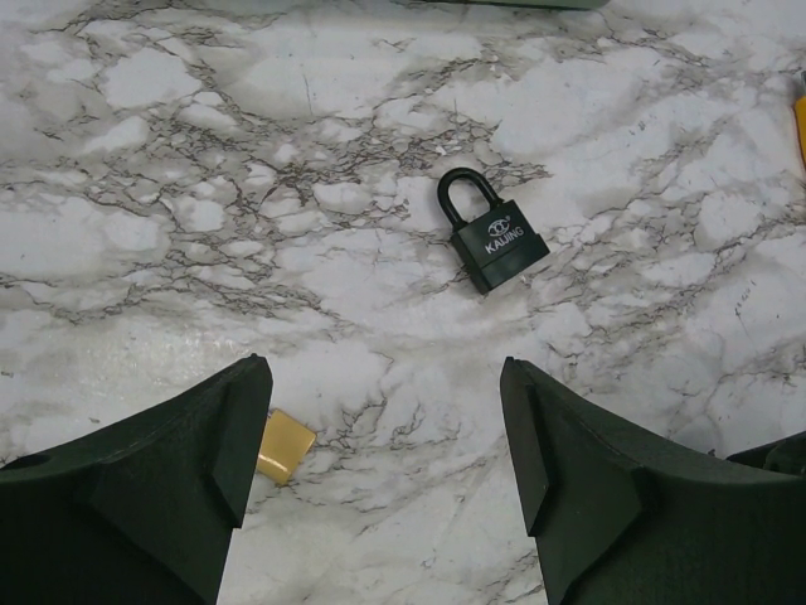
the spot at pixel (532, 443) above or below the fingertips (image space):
below
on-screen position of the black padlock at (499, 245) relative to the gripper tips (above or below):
above
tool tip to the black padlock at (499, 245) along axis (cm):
16.9
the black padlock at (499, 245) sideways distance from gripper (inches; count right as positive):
+2.8
